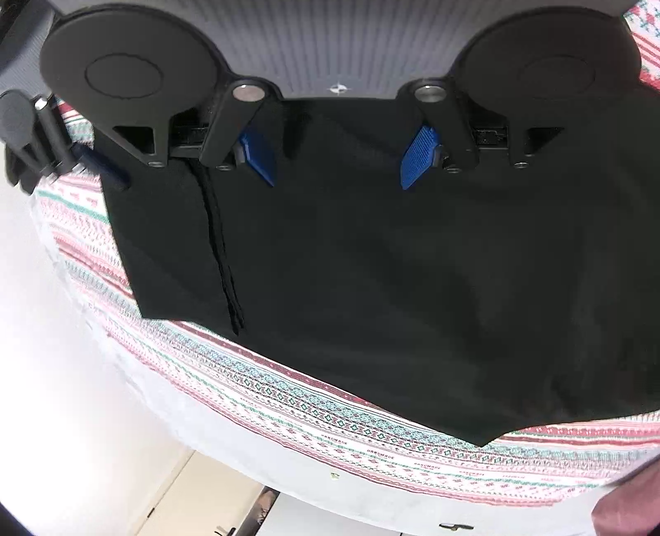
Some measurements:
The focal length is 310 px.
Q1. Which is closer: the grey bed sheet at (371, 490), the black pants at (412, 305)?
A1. The black pants.

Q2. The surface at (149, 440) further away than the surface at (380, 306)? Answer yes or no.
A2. Yes.

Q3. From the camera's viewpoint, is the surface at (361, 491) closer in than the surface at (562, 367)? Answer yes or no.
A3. No.

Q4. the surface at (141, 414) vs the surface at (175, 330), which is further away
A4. The surface at (141, 414).

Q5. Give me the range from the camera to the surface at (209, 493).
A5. 64.0 in.

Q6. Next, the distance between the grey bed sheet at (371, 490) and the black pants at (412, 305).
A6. 22.3 in.

